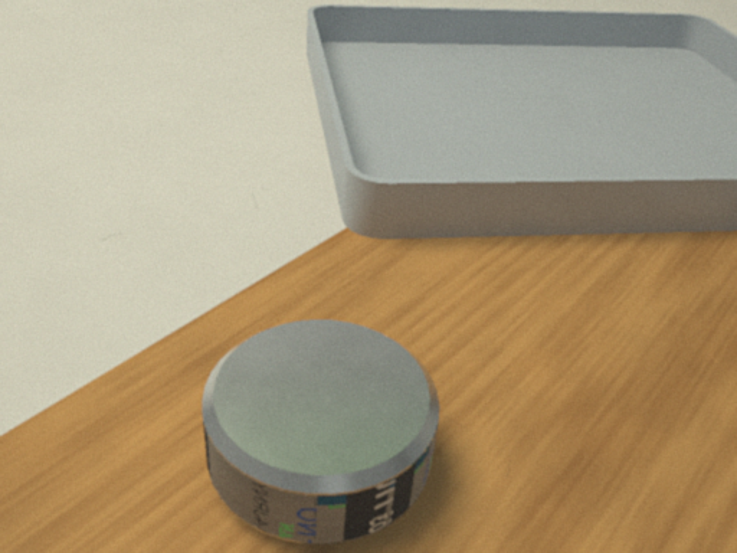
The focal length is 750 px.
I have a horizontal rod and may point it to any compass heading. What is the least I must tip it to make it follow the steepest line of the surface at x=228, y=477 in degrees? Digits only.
90
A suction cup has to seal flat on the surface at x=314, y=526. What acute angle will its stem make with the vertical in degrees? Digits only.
90
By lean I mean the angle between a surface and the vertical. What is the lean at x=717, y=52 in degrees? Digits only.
0
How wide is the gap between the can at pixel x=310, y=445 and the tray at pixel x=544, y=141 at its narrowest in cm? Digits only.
11.1
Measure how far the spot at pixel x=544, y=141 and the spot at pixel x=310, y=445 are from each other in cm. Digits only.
33.7
